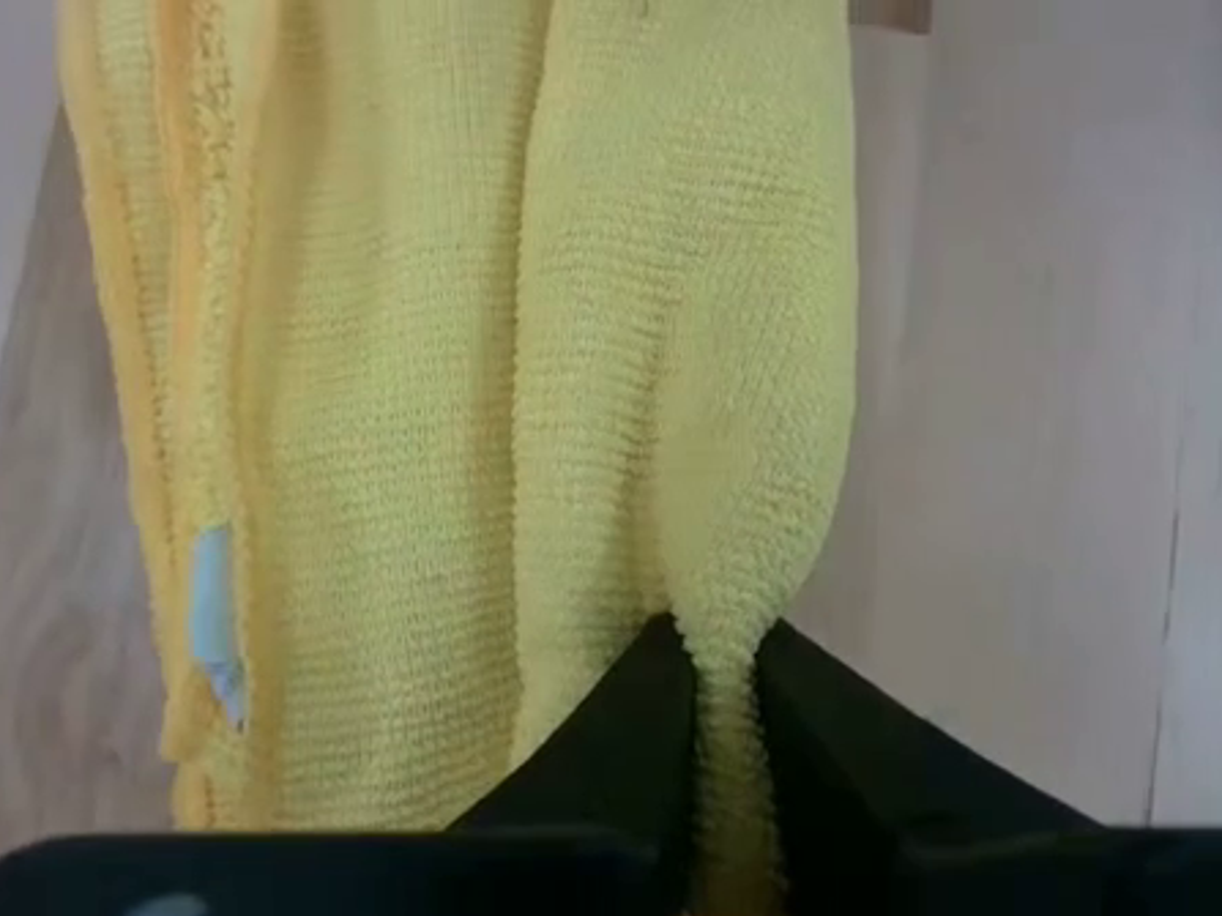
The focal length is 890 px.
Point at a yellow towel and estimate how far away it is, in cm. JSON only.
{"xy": [701, 591], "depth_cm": 10.1}
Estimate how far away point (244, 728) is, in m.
0.120
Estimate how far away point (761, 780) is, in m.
0.088
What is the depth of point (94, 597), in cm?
12.8
